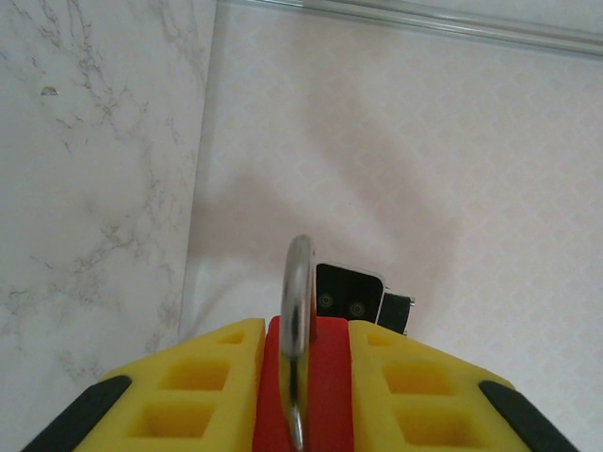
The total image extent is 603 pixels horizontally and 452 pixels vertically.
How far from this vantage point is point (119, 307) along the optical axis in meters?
0.33

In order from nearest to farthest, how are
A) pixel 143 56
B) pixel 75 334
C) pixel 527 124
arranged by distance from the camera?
pixel 75 334 < pixel 143 56 < pixel 527 124

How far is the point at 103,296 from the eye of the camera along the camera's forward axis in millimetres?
292

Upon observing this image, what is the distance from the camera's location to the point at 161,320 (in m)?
0.49

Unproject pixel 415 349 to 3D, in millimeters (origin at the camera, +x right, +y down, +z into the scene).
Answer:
(24, 26, 76)

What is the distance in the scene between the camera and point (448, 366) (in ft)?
0.23

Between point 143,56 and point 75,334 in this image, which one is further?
point 143,56

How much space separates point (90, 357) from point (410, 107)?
653 mm

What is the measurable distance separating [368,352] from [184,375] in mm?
37

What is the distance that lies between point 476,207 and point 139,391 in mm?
754

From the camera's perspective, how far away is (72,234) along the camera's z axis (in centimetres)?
23.4

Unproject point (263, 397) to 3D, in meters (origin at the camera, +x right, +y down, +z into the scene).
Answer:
(-0.007, 0.034, 0.072)

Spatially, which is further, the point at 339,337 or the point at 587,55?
the point at 587,55

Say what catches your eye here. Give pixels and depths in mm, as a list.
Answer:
- silver shackle (299, 301): 62 mm

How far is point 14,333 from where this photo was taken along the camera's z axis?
18.7 cm

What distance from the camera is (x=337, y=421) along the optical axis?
0.215 ft

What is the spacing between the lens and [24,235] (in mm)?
187

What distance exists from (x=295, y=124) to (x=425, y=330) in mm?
462
